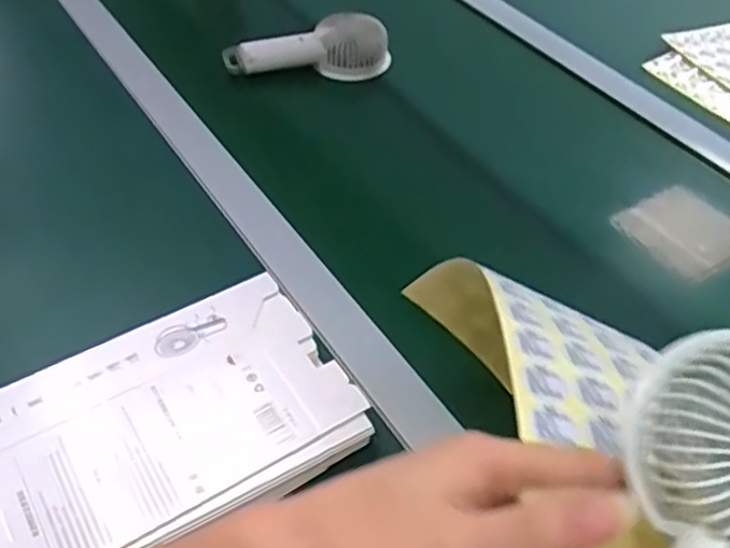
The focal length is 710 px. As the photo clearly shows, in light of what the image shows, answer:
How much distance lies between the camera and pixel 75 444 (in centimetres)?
43.6

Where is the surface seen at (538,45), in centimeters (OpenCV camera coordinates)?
(18.5, -24.3, 75.8)

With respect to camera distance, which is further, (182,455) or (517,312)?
(182,455)

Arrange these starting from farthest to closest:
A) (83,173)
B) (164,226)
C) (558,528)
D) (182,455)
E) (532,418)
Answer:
(164,226) > (83,173) > (182,455) > (532,418) > (558,528)

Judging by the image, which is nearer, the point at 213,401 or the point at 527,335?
the point at 527,335

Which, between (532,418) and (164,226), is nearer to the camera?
(532,418)

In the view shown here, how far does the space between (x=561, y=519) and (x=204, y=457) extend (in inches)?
10.02

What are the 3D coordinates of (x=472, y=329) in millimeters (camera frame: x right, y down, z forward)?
(76, 40, 502)

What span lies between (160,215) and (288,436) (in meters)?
0.925

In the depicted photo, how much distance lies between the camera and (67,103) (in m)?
0.995

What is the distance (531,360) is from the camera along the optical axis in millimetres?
336

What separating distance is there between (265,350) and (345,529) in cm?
22.5

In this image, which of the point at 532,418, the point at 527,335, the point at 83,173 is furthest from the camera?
the point at 83,173

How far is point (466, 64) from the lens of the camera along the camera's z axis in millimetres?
781

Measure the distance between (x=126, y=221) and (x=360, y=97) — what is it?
2.043 feet

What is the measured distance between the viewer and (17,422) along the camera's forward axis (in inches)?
17.52

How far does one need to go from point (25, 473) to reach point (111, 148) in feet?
2.564

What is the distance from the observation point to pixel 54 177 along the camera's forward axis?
107.7cm

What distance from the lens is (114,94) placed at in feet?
3.389

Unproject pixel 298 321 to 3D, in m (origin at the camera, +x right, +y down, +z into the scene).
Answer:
(-0.046, 0.033, 0.494)

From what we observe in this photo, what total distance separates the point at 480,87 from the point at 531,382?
1.789 feet

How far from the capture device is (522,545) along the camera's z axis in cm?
24.0

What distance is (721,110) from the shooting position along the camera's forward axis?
0.746 meters
